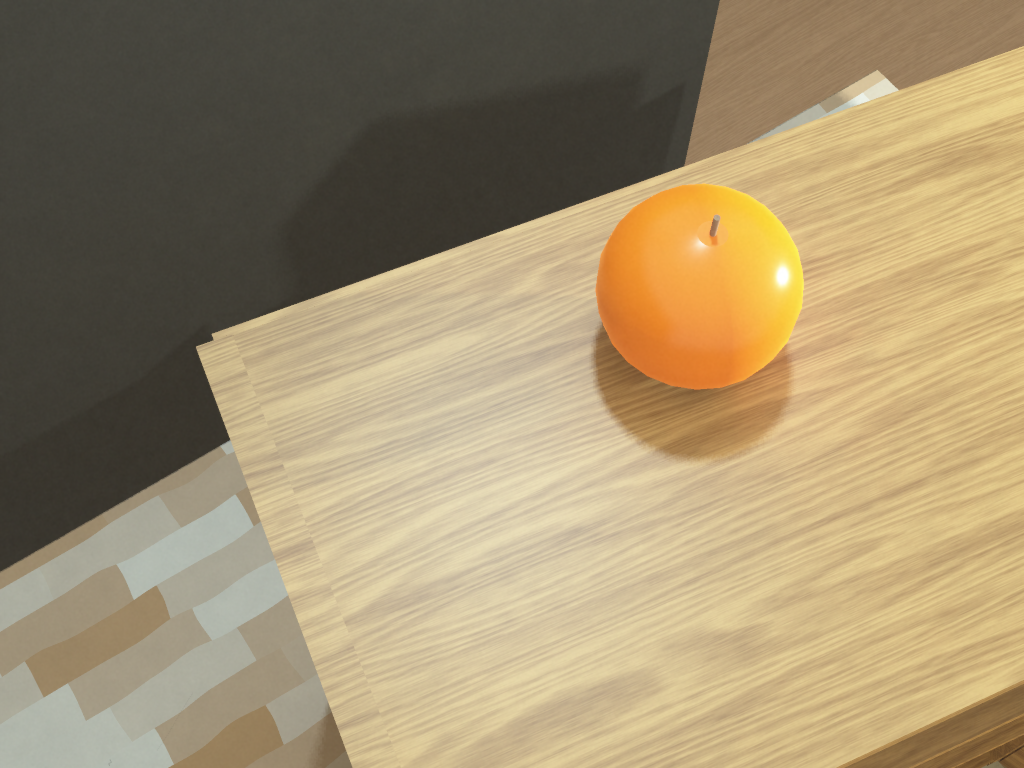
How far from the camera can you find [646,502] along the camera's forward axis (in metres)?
0.502

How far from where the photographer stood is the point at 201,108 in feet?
3.632

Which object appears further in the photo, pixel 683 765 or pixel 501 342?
pixel 501 342

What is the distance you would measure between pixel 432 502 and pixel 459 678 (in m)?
0.069

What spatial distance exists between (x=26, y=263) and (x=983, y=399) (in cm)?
85.9

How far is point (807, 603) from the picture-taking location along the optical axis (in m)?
0.484

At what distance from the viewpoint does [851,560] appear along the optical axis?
0.492 m

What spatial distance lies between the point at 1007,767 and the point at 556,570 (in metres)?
0.626

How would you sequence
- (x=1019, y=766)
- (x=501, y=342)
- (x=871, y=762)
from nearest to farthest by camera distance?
(x=501, y=342), (x=871, y=762), (x=1019, y=766)

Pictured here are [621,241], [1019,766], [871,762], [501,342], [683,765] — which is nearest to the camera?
[683,765]

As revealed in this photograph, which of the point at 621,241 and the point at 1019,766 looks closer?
the point at 621,241

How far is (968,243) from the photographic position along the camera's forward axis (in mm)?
559

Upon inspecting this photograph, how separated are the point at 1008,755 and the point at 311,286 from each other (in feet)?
2.730

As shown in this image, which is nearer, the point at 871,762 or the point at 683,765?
the point at 683,765

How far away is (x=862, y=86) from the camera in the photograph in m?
1.265

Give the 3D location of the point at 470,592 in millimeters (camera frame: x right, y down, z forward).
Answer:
(-15, 77, 484)

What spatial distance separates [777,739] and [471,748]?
10.7 centimetres

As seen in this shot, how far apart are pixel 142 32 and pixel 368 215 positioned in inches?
16.12

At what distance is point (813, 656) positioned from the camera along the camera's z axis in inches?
18.69

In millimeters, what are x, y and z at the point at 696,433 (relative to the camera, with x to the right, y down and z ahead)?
(72, 19, 515)

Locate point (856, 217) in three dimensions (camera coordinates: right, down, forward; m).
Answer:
(0.148, -0.071, 0.564)

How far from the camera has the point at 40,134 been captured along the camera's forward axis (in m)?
1.023

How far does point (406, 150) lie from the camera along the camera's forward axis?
1.331 metres
